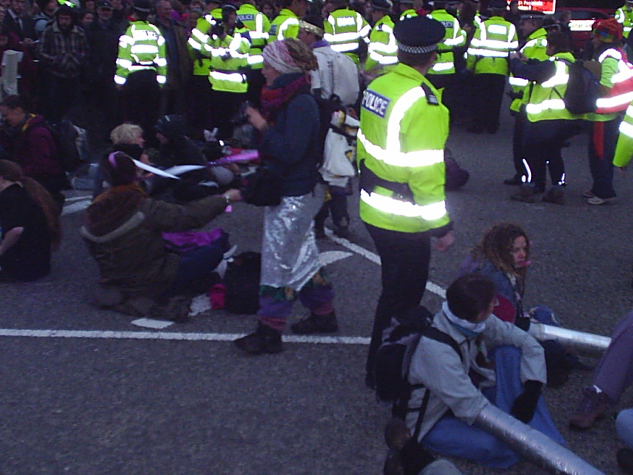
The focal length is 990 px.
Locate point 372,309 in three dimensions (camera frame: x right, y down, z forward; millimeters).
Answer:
(396, 510, 7028)

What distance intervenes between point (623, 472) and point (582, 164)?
854 centimetres

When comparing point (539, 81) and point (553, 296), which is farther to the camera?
point (539, 81)

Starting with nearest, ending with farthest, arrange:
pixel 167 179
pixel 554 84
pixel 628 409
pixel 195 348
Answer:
1. pixel 628 409
2. pixel 195 348
3. pixel 167 179
4. pixel 554 84

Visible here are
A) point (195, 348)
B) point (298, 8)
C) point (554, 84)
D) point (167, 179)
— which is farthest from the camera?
point (298, 8)

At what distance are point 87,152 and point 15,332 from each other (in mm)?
4790

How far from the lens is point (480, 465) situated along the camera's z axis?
4711mm

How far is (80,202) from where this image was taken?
33.5 ft

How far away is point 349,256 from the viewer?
8.29 meters

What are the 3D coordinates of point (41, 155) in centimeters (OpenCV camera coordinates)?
(-235, -70, 862)

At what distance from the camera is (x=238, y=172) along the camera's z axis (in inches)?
392

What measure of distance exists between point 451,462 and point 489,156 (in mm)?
8956

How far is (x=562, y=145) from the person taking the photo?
10574 mm

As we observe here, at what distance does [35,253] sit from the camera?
7.60 meters

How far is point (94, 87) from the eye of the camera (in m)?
13.7

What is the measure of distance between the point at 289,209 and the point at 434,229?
3.40ft

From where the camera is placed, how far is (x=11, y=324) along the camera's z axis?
6742 mm

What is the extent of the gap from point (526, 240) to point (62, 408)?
268 centimetres

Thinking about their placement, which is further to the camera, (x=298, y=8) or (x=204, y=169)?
(x=298, y=8)

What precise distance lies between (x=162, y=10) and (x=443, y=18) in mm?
3985

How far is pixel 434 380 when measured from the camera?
4515 millimetres

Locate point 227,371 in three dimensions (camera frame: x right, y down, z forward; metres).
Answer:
(-0.52, 0.78, 5.87)

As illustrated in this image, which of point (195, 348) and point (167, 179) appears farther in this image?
point (167, 179)
